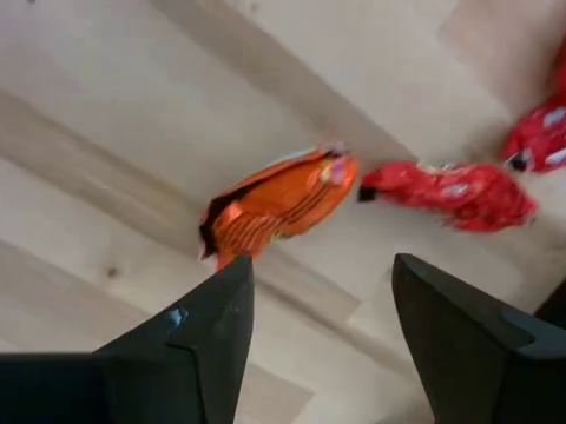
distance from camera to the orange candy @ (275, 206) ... 0.156 metres
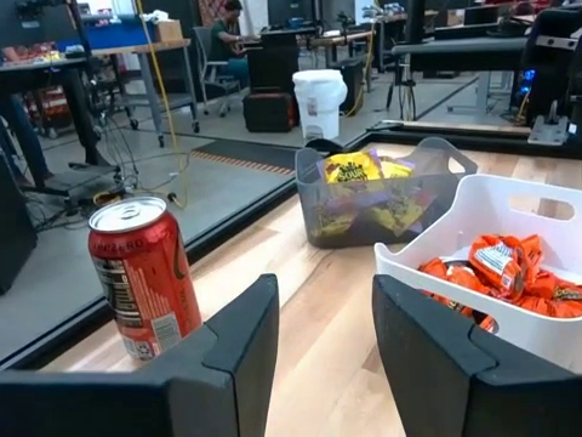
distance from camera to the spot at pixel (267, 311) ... 0.082 metres
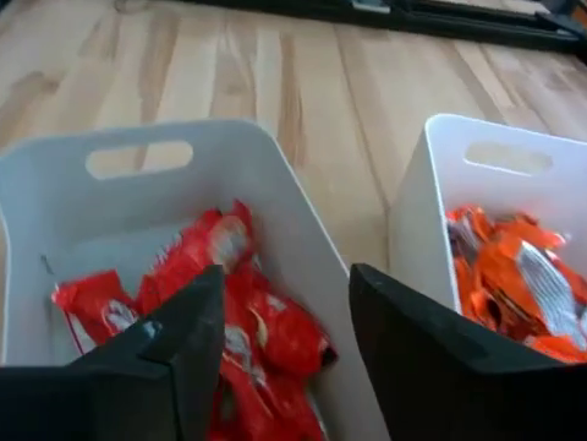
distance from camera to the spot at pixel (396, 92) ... 0.430 metres
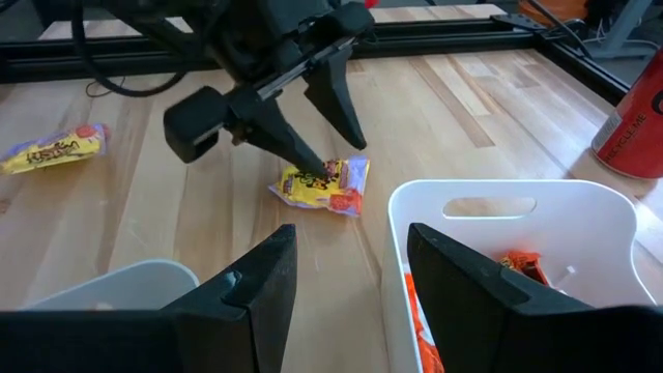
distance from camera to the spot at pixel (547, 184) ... 0.194 metres
